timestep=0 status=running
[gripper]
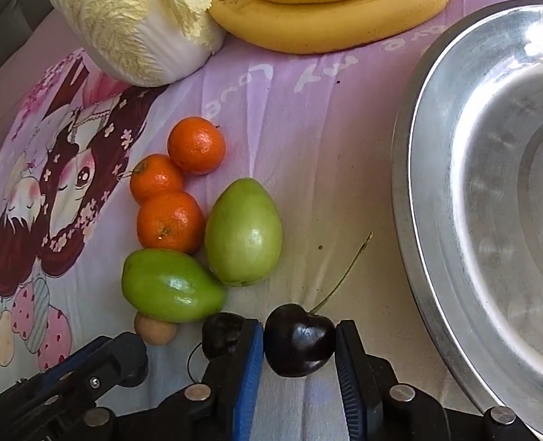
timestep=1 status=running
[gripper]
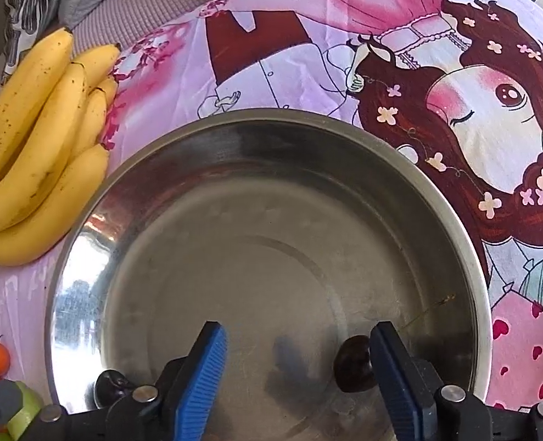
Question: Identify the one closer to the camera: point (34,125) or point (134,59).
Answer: Point (34,125).

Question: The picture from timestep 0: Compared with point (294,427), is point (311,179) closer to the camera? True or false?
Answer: False.

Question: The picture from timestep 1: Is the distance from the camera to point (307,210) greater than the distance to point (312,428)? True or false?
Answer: True.

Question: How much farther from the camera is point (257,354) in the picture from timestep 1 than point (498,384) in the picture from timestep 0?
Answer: 6.9 cm.

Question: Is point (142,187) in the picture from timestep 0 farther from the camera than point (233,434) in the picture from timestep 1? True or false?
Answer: True.

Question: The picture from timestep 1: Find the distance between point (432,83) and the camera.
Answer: Roughly 17.9 cm.

